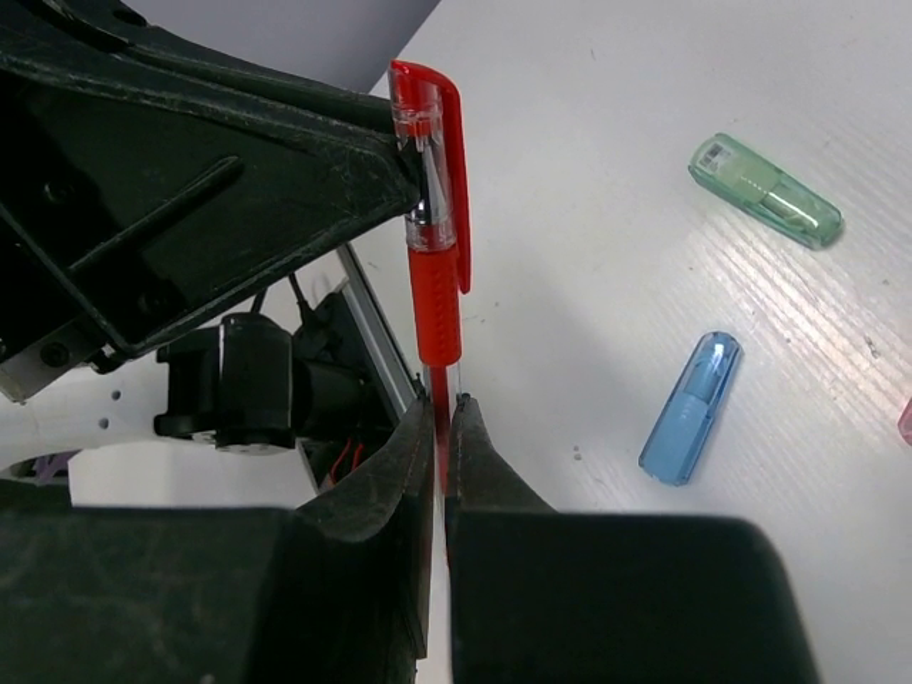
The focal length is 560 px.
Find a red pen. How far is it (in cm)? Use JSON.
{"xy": [422, 93], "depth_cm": 10.4}
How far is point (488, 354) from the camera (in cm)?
39.1
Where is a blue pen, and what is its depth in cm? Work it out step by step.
Pixel: (679, 435)
Edges: (658, 479), (730, 335)
Size in pixels = √((730 - 658)² + (479 - 335)²) = 161 px
True size ≈ 8.4 cm
Depth = focal length · true size / size in pixels = 560 · 8.4 / 161 = 29.2 cm
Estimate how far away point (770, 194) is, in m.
0.284
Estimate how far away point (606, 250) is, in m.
0.348
